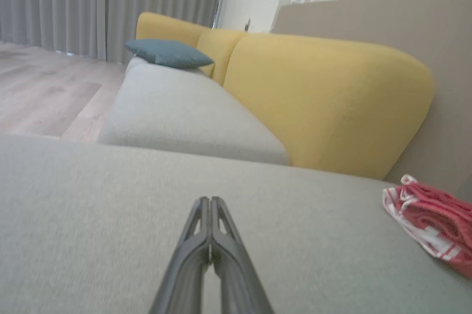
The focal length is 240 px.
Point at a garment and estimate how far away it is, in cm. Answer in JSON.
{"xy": [451, 227], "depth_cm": 32.6}
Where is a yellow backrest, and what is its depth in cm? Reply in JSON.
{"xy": [324, 96], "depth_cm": 68.0}
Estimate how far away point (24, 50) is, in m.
2.635
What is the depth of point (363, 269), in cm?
28.2
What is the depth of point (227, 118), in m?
0.774
